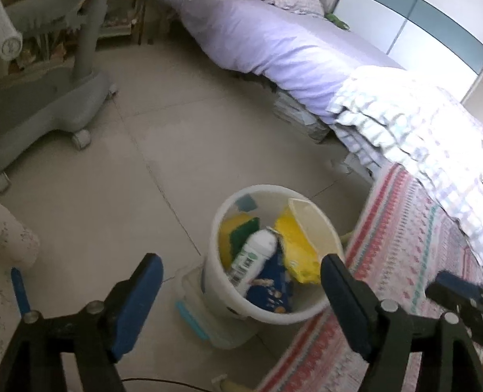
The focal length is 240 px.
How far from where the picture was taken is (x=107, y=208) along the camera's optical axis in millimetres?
563

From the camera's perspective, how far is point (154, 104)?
0.857 m

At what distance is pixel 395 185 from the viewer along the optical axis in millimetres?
442

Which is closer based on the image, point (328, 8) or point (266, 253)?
point (266, 253)

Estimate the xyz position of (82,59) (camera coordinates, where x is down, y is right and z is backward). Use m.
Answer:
(-0.465, -0.541, -0.602)

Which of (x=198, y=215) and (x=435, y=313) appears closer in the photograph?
(x=435, y=313)

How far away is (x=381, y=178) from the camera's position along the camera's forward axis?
446 millimetres

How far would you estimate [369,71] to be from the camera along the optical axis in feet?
1.795

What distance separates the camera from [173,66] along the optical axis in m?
1.081

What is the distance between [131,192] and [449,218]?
32.38 inches

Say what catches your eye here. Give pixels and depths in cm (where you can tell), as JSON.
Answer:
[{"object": "blue packet", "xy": [269, 294], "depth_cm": 31.3}, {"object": "cable", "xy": [172, 382]}, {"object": "clear container", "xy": [204, 318]}, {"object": "bed", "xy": [283, 52], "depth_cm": 70.1}, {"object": "yellow carton", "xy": [301, 242], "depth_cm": 31.3}, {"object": "white bin", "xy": [223, 215], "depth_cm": 29.1}]

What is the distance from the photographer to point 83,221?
0.521m

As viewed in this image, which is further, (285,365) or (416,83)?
(416,83)

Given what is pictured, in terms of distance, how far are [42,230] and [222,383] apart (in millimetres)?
553

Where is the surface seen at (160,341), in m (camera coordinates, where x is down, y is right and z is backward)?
(0.307, -0.169, -0.424)

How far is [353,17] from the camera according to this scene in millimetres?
1891

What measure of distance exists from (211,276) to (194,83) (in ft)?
3.186

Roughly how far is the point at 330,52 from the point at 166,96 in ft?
2.116
